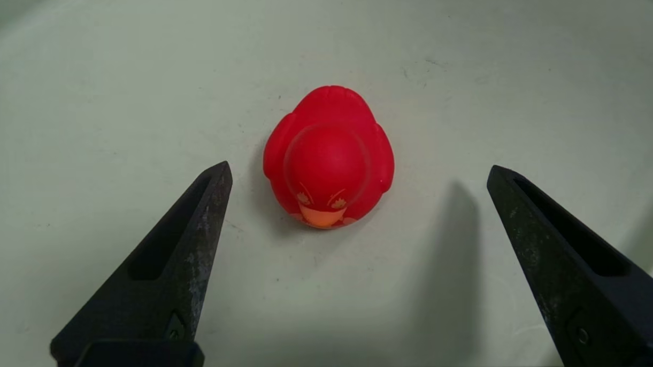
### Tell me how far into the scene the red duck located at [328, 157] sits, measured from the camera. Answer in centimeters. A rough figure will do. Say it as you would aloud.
ten centimetres

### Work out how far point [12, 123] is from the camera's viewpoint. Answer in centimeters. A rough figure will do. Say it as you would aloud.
fourteen centimetres

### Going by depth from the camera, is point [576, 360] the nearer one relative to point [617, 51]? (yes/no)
yes

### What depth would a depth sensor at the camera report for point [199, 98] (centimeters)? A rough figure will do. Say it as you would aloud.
fifteen centimetres

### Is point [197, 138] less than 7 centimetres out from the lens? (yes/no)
no

